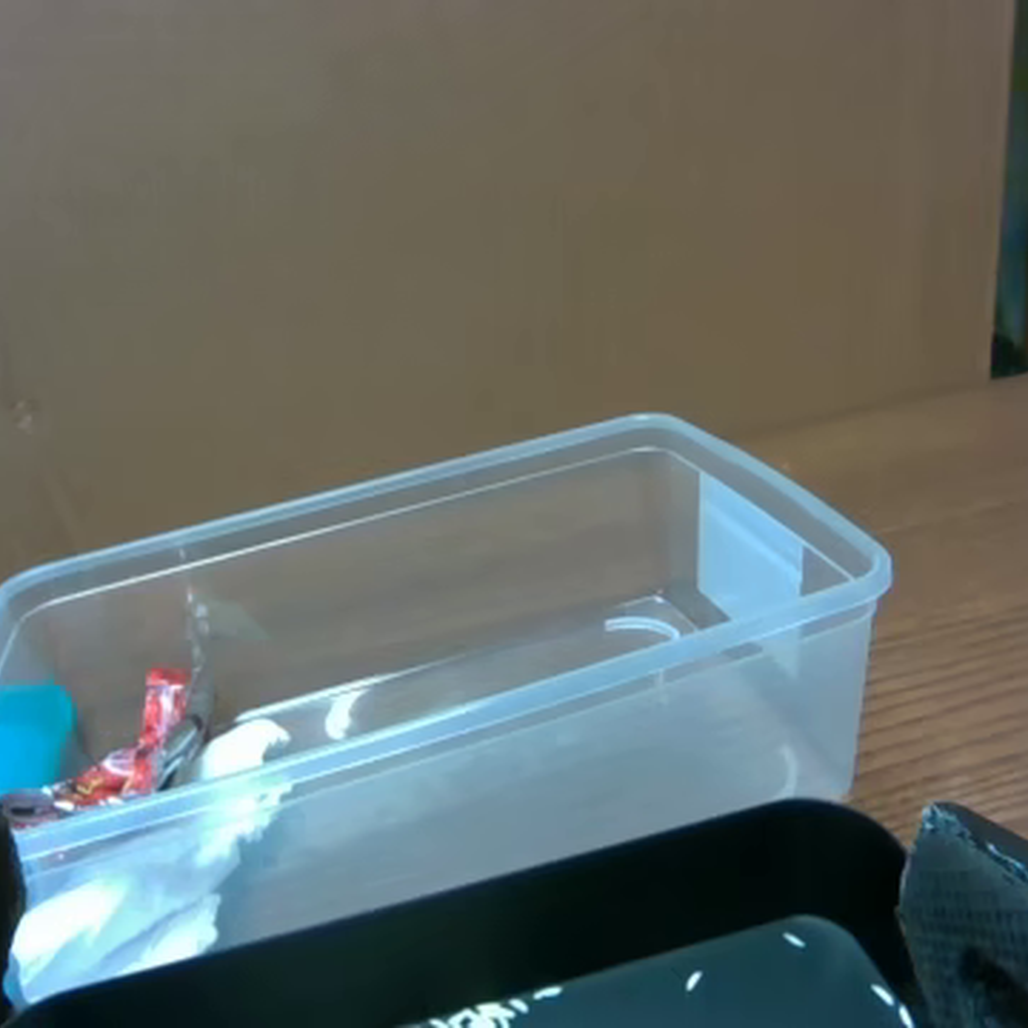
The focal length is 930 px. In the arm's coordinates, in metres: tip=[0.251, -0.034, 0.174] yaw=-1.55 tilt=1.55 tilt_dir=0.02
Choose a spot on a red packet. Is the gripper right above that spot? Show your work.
Red packet: at (161, 723)
Where the gripper would land: below the picture
Error right in the picture ≈ -0.151 m
Error up in the picture ≈ 0.236 m
Picture right, in the arm's axes = (cos(yaw), sin(yaw)) = (cos(-1.55), sin(-1.55)) = (0.021, -1.000)
Picture up, in the arm's axes = (-sin(yaw), cos(yaw)) = (1.000, 0.021)
Move = error right × picture right + error up × picture up = -0.151 × (0.021, -1.000) + 0.236 × (1.000, 0.021) = (0.233, 0.156) m
Goal = tip + move = (0.251, -0.034) + (0.233, 0.156) = (0.484, 0.122) m
Distance to move = √(0.233² + 0.156²) = 0.280 m
Lined up (within 0.02 m)? 0.280 ≥ 0.02, so no
